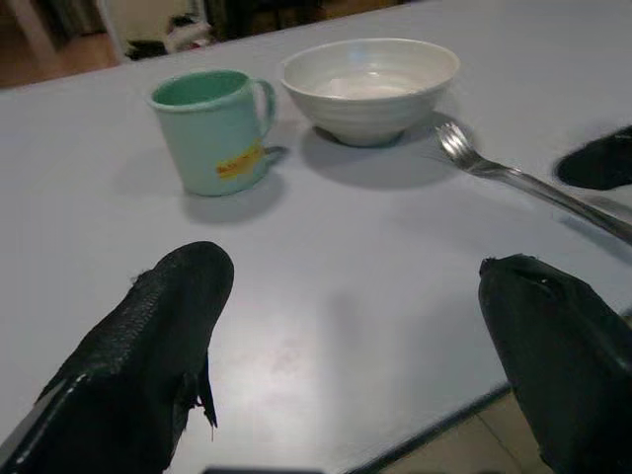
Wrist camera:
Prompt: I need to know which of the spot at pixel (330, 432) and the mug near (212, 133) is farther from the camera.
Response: mug near (212, 133)

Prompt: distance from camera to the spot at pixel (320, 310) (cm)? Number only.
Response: 23.4

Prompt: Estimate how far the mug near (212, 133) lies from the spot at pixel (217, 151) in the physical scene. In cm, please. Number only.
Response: 1.5

